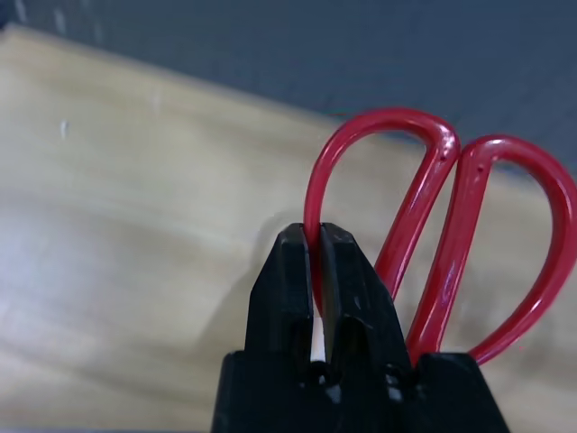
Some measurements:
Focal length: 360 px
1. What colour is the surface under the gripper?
Light tan
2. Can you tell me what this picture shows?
A black gripper is holding a pair of scissors with red loop handles above a pale, wood-like surface.
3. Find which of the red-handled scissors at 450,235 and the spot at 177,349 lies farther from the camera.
The spot at 177,349.
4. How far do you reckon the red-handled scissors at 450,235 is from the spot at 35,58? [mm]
Roughly 244 mm.
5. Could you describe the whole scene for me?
A dark gripper reaches in from the bottom of the view, with its jaws around one of the red looped handles of a pair of scissors. Below is a light tan surface with a soft shadow on it. A dark blue-grey area runs along the top of the view.
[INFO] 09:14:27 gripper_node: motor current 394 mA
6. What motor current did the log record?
The log recorded a motor current of 394 mA.
